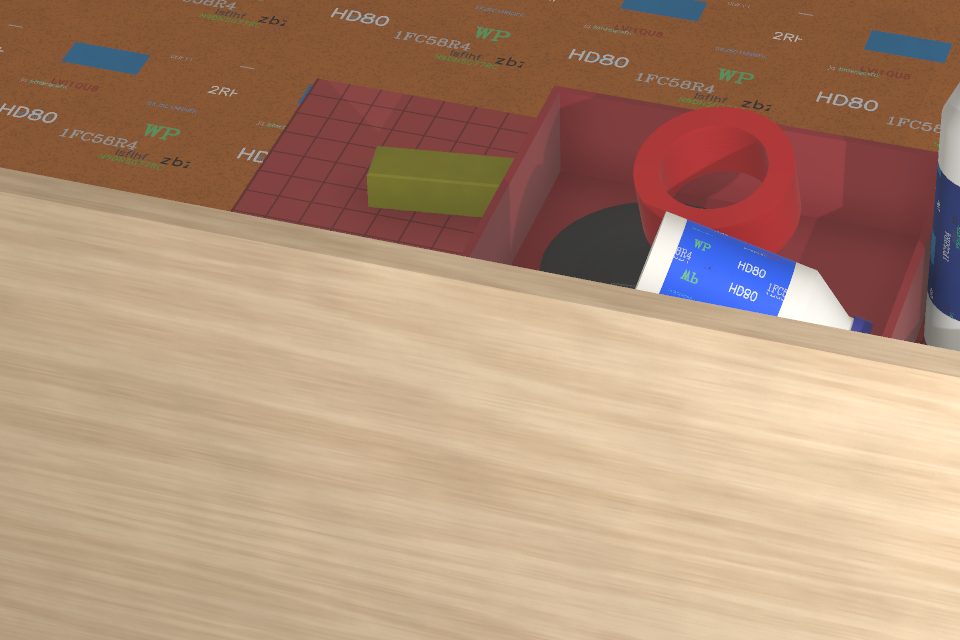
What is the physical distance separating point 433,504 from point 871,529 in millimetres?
248

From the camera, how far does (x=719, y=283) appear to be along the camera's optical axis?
2199mm

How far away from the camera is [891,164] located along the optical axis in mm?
2359

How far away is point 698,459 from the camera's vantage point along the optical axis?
1.738 meters

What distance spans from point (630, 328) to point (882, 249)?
71.5cm

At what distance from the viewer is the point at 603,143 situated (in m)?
2.431

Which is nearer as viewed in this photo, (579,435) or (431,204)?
(579,435)

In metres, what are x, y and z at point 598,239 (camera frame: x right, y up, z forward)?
(0.085, 0.058, 2.377)

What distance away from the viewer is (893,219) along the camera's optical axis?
238.8cm

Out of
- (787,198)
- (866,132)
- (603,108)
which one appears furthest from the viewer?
(866,132)

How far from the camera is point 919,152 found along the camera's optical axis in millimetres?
2347

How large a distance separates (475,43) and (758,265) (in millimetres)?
2082

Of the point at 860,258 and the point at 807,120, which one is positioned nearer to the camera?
the point at 860,258

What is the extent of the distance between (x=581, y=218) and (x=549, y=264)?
57mm

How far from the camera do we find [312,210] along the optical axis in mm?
2434

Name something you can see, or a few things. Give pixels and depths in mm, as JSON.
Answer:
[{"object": "block", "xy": [434, 181], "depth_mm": 2408}]

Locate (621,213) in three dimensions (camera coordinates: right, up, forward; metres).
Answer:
(0.102, 0.077, 2.393)

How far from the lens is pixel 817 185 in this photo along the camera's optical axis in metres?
2.392
